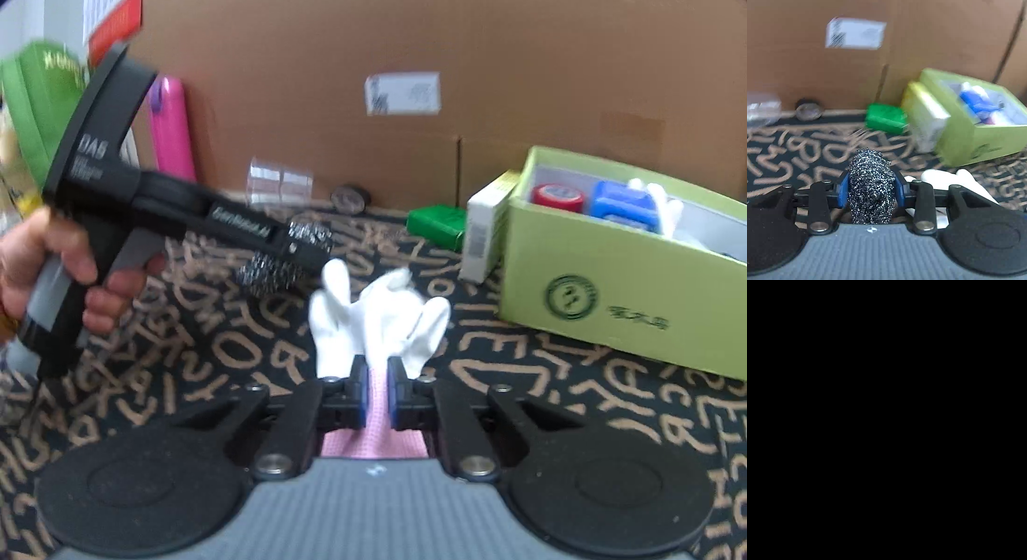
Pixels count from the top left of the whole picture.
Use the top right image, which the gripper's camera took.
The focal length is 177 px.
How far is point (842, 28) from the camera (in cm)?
22.1
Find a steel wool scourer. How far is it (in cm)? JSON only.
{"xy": [869, 170], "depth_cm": 12.8}
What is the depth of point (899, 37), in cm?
25.4
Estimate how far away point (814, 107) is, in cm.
27.8
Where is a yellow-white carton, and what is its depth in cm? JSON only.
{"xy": [927, 117], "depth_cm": 26.9}
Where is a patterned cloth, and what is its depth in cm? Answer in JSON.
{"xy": [753, 160], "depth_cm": 18.5}
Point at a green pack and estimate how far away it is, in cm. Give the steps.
Position in the image: (885, 118)
Opposite edges: (866, 114), (907, 122)
Size in pixels = √((907 - 866)² + (122 - 114)²) = 42 px
Physical size ≈ 7.1 cm
Distance = focal length × physical size / size in pixels = 177 × 7.1 / 42 = 29.9 cm
